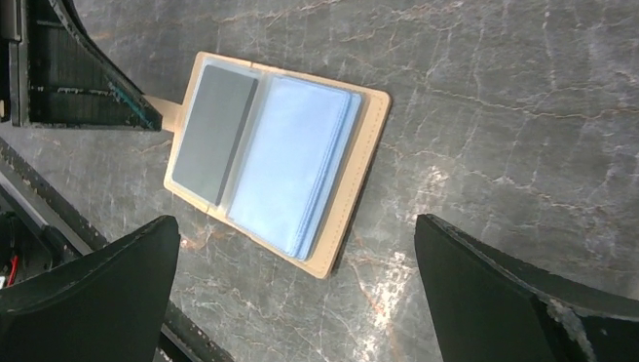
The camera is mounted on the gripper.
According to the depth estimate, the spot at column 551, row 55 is 18 cm from the camera.
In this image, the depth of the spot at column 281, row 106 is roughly 25 cm.
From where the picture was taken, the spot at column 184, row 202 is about 30 cm away.
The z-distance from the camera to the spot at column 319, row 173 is 23 cm.
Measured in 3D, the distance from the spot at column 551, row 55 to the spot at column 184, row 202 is 24 cm.
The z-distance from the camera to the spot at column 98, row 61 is 25 cm.
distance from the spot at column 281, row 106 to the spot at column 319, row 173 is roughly 5 cm
